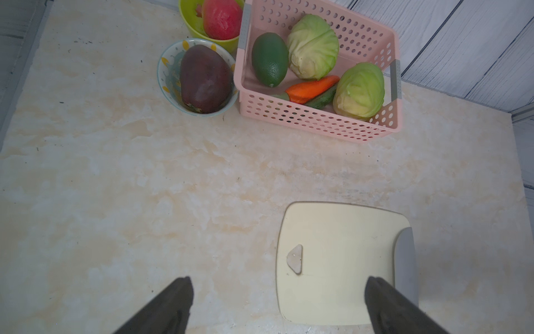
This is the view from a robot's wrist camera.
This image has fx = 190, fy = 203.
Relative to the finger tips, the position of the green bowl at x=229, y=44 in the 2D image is higher.
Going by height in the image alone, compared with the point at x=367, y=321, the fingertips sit higher.
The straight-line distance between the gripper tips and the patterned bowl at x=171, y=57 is 322 millimeters.
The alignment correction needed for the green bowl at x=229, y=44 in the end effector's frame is 69 millimeters left and 124 millimeters up.
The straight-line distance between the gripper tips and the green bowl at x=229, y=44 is 335 millimeters.
